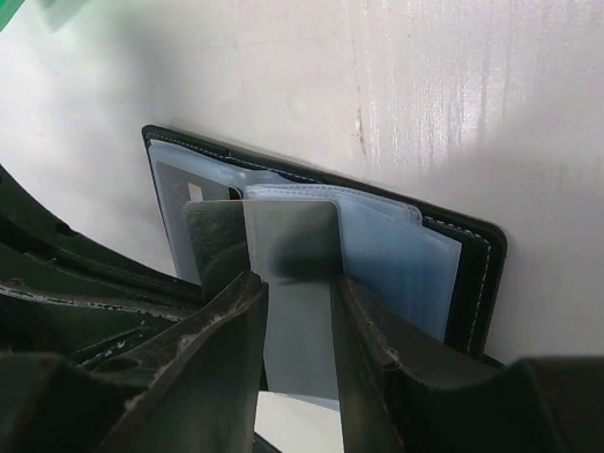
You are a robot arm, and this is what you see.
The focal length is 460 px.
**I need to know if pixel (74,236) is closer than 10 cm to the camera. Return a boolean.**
False

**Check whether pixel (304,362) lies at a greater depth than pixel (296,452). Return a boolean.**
False

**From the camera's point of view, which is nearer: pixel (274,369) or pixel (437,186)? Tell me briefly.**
Closer: pixel (437,186)

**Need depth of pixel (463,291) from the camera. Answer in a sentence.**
It's 11.9 cm away.

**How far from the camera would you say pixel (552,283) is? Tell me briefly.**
Somewhere near 10.6 cm.

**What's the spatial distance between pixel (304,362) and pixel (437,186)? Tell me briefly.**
9.0 cm

